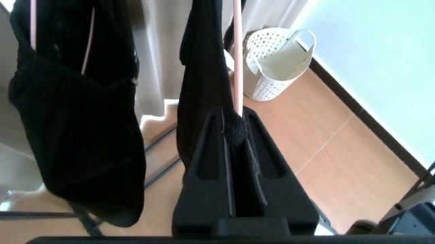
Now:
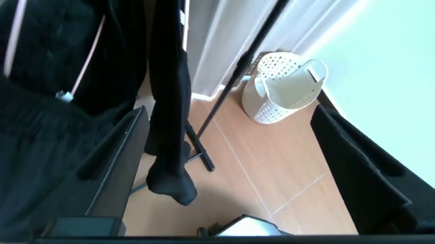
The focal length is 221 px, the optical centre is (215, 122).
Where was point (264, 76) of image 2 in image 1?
[255, 55]
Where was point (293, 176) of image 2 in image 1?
[299, 146]
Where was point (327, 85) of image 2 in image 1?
[317, 53]
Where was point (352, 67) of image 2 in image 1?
[339, 30]
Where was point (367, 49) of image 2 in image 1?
[350, 10]
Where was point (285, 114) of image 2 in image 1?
[282, 87]
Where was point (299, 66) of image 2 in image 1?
[287, 38]
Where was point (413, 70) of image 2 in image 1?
[398, 21]
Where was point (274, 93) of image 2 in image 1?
[268, 70]
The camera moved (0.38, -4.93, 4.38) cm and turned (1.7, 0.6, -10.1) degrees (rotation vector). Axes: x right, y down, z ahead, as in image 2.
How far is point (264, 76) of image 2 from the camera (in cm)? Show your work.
In image 1: (255, 55)
Lens distortion: small
With the camera's turn undone = (255, 55) rotated by (-1.7, -0.6, 10.1) degrees = (263, 70)
Parallax in y = 70 - 76 = -6 px, too small to triangulate
Depth ~ 140.7 cm
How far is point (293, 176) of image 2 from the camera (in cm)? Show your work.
In image 1: (299, 146)
Lens distortion: small
With the camera's turn undone = (299, 146) rotated by (-1.7, -0.6, 10.1) degrees = (291, 167)
Parallax in y = 167 - 176 = -9 px, too small to triangulate
Depth ~ 137.2 cm
